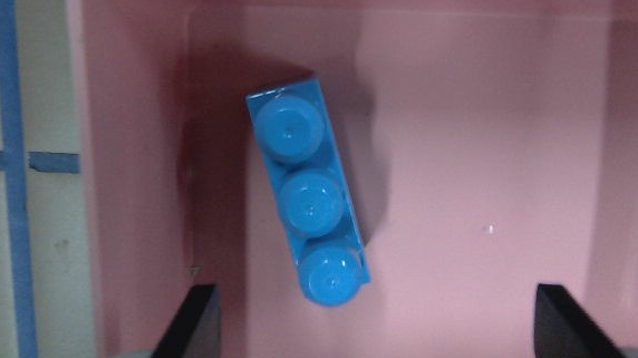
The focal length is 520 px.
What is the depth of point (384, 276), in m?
0.27
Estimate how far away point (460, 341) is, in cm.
28.1
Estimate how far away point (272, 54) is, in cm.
24.7
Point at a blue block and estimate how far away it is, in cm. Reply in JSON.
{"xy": [289, 114], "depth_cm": 19.5}
